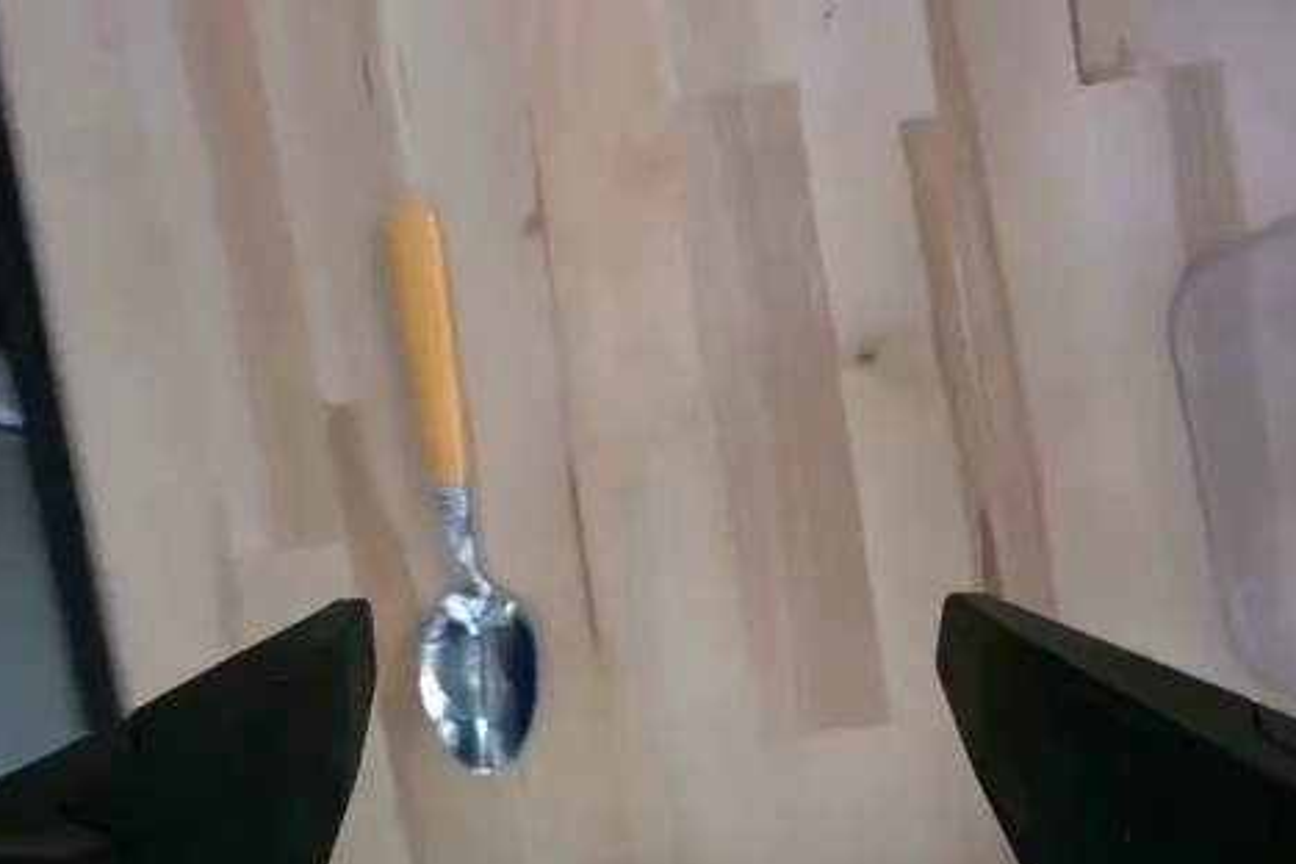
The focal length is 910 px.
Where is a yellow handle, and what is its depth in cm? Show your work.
Location: (416, 234)
Endpoints: (410, 202), (448, 485)
Size in pixels = √((448 - 410)² + (485 - 202)²) = 286 px
Physical size ≈ 9.7 cm
Depth = focal length × physical size / size in pixels = 910 × 9.7 / 286 = 30.9 cm
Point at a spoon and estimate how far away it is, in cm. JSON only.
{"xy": [477, 641], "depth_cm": 30.6}
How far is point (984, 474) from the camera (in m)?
0.298
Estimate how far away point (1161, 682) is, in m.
0.083
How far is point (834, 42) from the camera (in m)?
0.291
